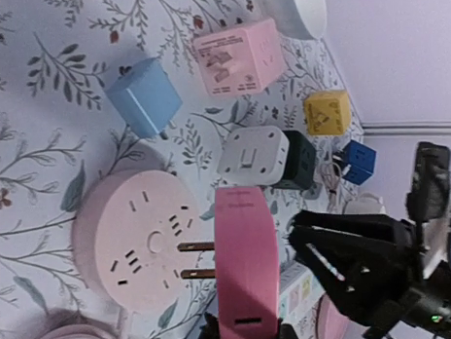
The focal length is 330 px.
From the camera's view, which of the two is not the leftmost: the pink plug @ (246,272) or the small light blue cube @ (145,96)?
the pink plug
In the camera image, which way does the gripper travel when it goes straight from the small light blue cube @ (145,96) over to the pink plug: right or left?
right
Would the small light blue cube @ (145,96) need a longer hook than the pink plug to pull it in to the camera?
yes
